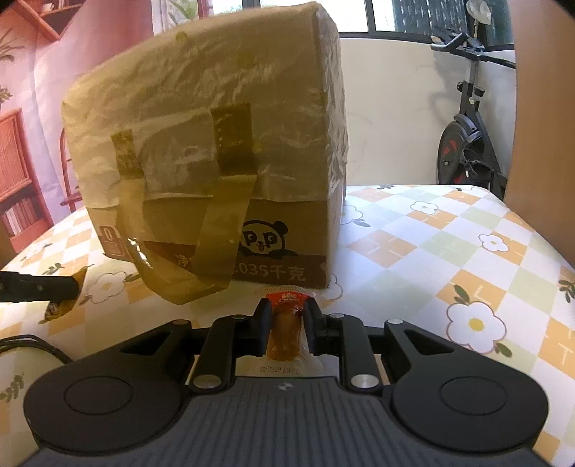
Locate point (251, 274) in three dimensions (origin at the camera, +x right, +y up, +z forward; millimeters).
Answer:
(-30, -33, 240)

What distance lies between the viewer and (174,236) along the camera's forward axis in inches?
9.18

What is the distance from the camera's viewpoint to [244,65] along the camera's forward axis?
14.7 cm

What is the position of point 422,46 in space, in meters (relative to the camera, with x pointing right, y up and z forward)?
(0.810, 1.129, 1.124)

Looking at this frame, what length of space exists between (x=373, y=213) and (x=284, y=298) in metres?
0.251

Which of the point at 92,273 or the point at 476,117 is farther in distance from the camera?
the point at 476,117

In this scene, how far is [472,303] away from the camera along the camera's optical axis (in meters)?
0.186

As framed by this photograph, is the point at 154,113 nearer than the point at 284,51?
No

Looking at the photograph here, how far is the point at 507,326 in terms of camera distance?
155 millimetres

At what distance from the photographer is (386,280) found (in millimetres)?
230

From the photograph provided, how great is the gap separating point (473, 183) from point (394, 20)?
1.273 metres

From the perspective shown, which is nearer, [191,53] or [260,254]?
[191,53]

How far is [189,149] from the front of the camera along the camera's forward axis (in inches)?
7.35

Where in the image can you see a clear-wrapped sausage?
(286, 331)

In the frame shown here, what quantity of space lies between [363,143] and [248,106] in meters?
1.524

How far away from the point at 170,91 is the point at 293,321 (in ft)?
0.584

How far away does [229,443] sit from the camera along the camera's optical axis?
0.037 m

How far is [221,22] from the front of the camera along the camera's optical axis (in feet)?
0.431
